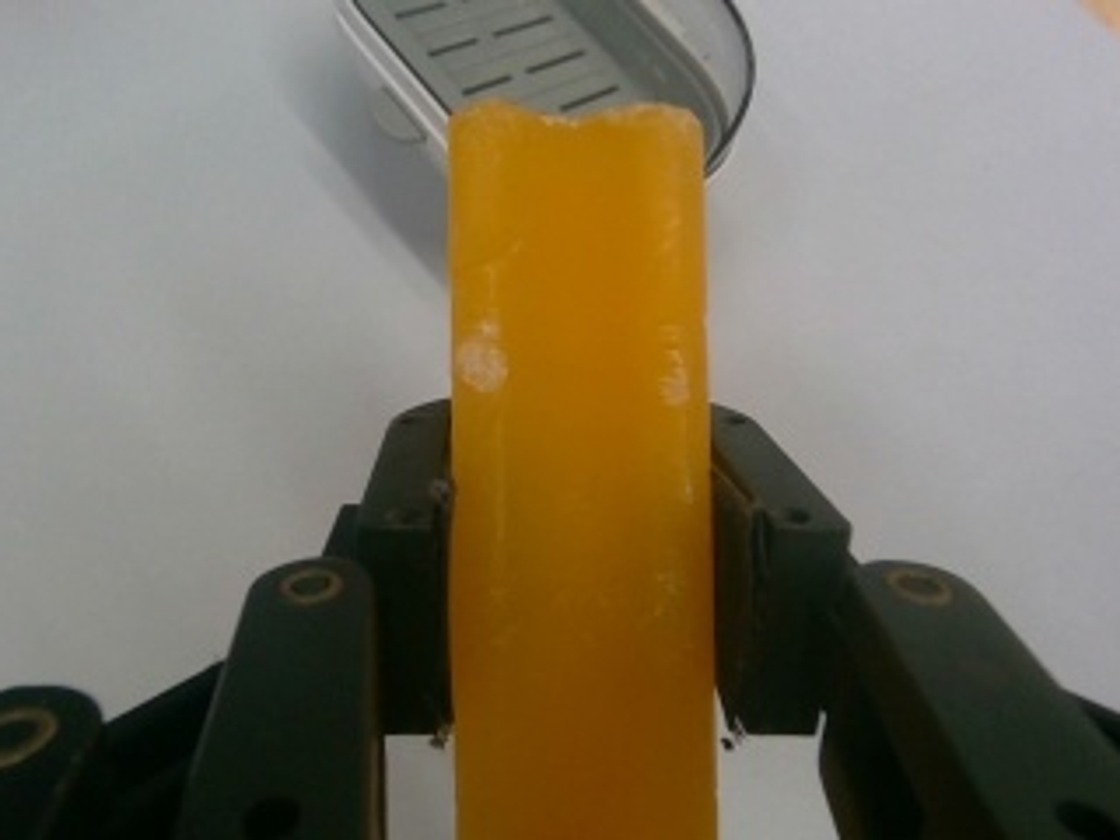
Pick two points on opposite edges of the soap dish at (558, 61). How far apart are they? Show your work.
True size ≈ 9.9 cm
Opposite edges: (383, 85), (750, 85)
Size in pixels = 750 - 383 = 367 px
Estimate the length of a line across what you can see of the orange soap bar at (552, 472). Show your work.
True size ≈ 2.9 cm
Opposite edges: (453, 472), (708, 472)
Size in pixels = 708 - 453 = 255 px
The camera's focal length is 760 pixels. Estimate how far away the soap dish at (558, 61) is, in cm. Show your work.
Depth = focal length × true size / size in pixels = 760 × 9.9 / 367 = 20.5 cm
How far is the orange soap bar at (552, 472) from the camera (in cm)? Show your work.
Depth = focal length × true size / size in pixels = 760 × 2.9 / 255 = 8.6 cm
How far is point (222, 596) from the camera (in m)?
0.213
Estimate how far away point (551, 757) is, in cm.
8.5
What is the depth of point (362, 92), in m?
0.258
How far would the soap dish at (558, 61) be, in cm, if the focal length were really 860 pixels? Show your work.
Depth = focal length × true size / size in pixels = 860 × 9.9 / 367 = 23.2 cm
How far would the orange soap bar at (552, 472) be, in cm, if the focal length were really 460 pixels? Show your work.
Depth = focal length × true size / size in pixels = 460 × 2.9 / 255 = 5.2 cm
